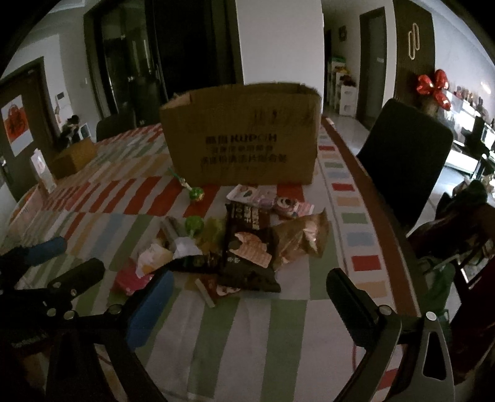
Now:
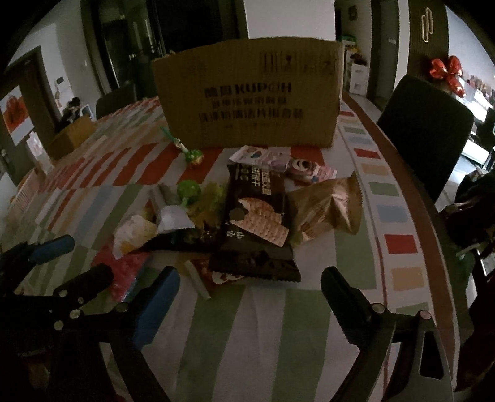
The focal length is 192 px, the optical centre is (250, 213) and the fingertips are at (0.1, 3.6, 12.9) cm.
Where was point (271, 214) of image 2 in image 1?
[259, 244]
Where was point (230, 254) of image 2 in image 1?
[229, 274]
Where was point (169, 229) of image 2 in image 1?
[183, 256]
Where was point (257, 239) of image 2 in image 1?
[249, 263]
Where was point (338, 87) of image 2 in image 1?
[316, 134]
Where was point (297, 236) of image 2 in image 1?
[278, 260]
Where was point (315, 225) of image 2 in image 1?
[292, 252]
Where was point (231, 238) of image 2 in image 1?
[230, 262]
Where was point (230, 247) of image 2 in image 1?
[229, 269]
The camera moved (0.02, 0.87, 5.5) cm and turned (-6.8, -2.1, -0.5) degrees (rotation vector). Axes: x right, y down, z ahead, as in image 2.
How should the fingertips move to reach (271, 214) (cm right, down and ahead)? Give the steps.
Same point in image 1: (259, 244)
Lens distortion: small
Without the rotation = (259, 244) rotated by (6.8, 2.1, 0.5) degrees = (266, 221)
Shift in y = 221 - 214 = 7 px, too small to triangulate
Estimated depth ≈ 14.9 cm
Right of the camera = (x - centre x) * depth / focal length = (271 - 250) * 14.9 / 192 = 1.6 cm
Down from the camera = (y - centre y) * depth / focal length = (214 - 213) * 14.9 / 192 = 0.1 cm
Offset = (right, down, depth) - fingertips = (1.6, 0.1, 14.9) - (0.1, 3.6, 12.9) = (1.5, -3.5, 2.0) cm
Between the fingers? no
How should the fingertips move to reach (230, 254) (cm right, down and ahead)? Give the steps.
Same point in image 1: (229, 274)
Lens distortion: small
Without the rotation = (229, 274) rotated by (6.8, 2.1, 0.5) degrees = (236, 249)
Shift in x = 236 - 230 = 6 px, too small to triangulate
Estimated depth ≈ 12.1 cm
Right of the camera = (x - centre x) * depth / focal length = (230 - 250) * 12.1 / 192 = -1.3 cm
Down from the camera = (y - centre y) * depth / focal length = (254 - 213) * 12.1 / 192 = 2.6 cm
Offset = (right, down, depth) - fingertips = (-1.3, 2.6, 12.1) - (0.1, 3.6, 12.9) = (-1.4, -1.0, -0.8) cm
Between the fingers? maybe
